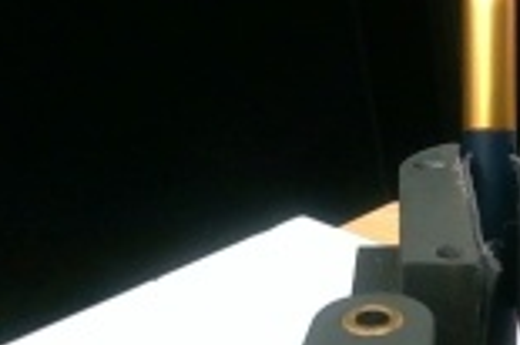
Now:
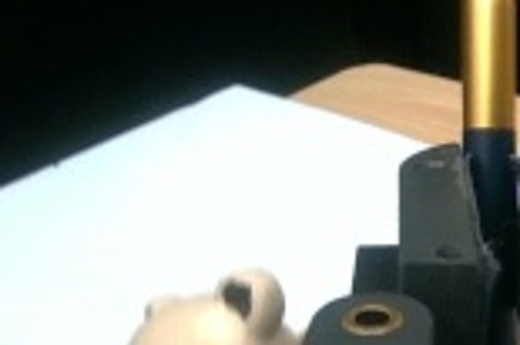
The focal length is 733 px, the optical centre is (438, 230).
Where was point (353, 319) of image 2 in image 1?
on the gripper
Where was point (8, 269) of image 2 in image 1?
out of view
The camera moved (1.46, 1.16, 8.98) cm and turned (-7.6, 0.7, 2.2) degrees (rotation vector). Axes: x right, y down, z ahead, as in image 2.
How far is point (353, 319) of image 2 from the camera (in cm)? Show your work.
Match in image 1: it moves with the camera, so can't triangulate
Depth by eye ≈ 7.6 cm
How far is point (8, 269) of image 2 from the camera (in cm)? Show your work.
Match in image 1: out of view, so can't triangulate
Depth by eye ≈ 32.3 cm
